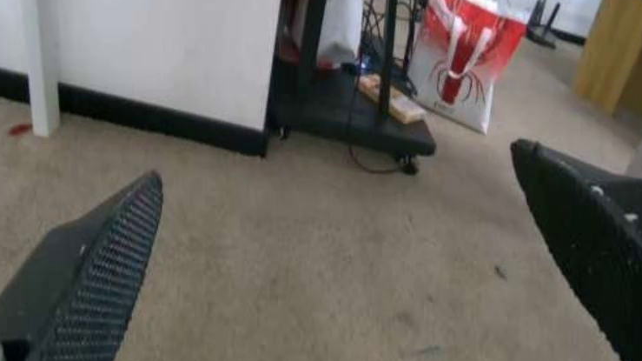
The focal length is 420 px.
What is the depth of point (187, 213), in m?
0.73
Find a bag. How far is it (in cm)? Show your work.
Location: (468, 40)
Opposite edges: (418, 38), (500, 70)
Apparent size = √((500 - 418)² + (70 - 38)²) = 88 px
Physical size ≈ 24.7 cm
Distance = focal length × physical size / apparent size = 420 × 24.7 / 88 = 117.9 cm
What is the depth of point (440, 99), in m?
1.31
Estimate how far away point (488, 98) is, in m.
1.26
